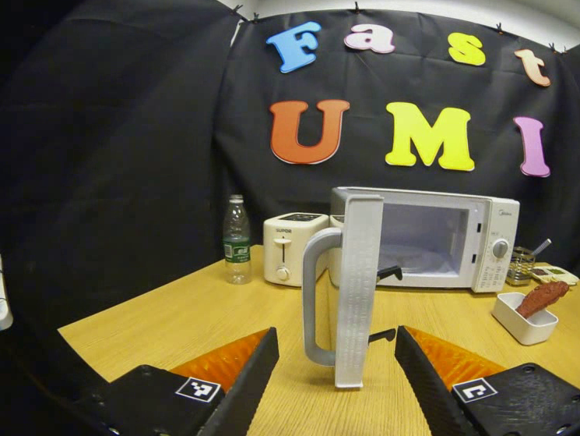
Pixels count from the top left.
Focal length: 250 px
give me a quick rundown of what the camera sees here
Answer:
A gripper with orange fingers is over a light wooden table, with an upright white panel with a grey handle between the fingers. Behind it are a white microwave, a cream-white toaster and a plastic bottle with a green label, with a small white dish holding a reddish-brown item off to the right. A black cloth backdrop carries colorful letters reading "Fast UMI".
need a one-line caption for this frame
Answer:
Gripper view of a wooden tabletop with kitchen appliances in front of a black "Fast UMI" backdrop.
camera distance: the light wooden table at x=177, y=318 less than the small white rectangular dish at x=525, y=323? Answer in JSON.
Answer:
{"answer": false}
